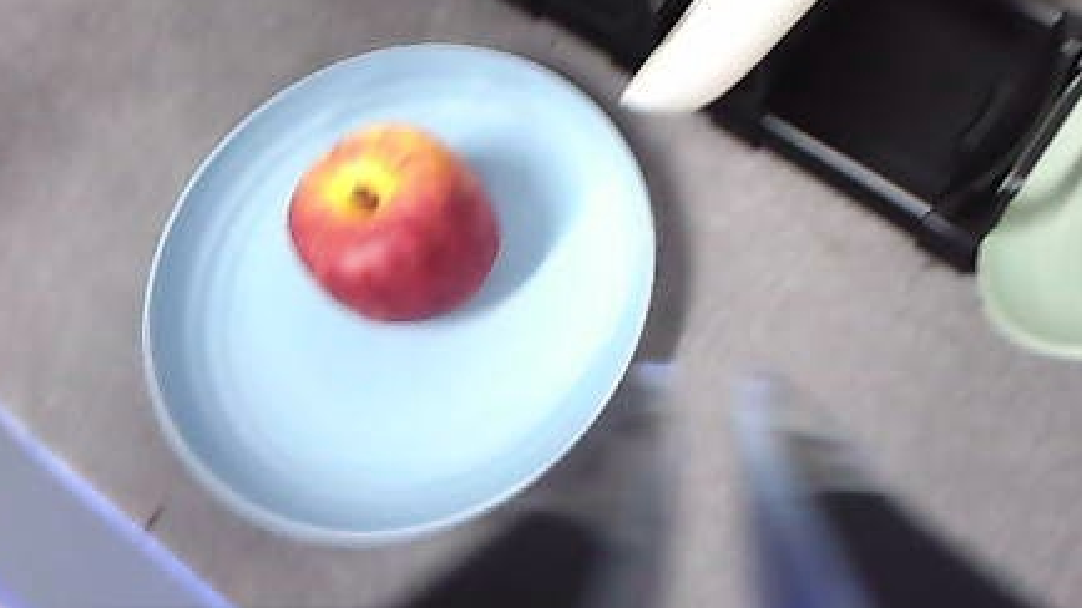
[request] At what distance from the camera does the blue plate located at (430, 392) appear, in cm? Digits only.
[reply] 43.3
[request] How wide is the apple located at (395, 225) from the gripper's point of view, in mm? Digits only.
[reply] 74
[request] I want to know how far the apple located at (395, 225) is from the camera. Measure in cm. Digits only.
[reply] 39.2
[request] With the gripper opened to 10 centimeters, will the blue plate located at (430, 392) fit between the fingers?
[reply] Nope.
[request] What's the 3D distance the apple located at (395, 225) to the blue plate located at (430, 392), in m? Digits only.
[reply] 0.078
